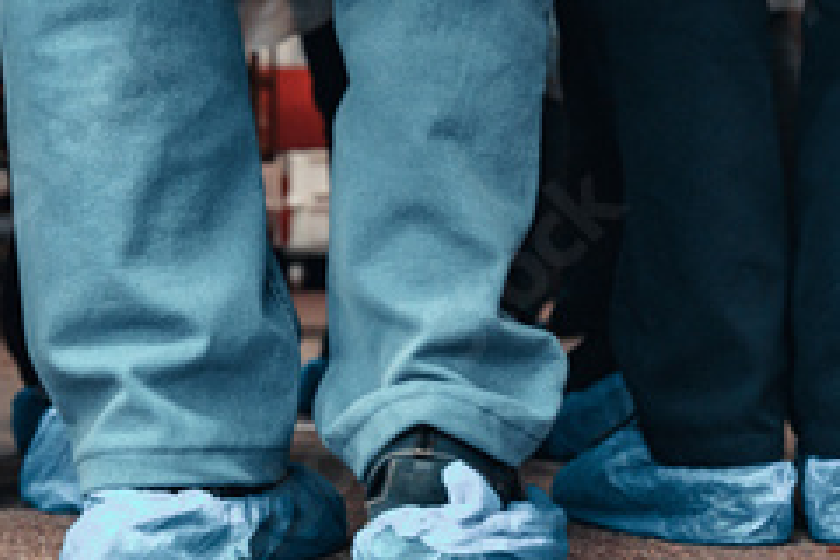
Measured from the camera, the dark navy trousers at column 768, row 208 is 5.4 ft away.
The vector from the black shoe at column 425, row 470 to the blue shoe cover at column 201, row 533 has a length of 0.6 ft.
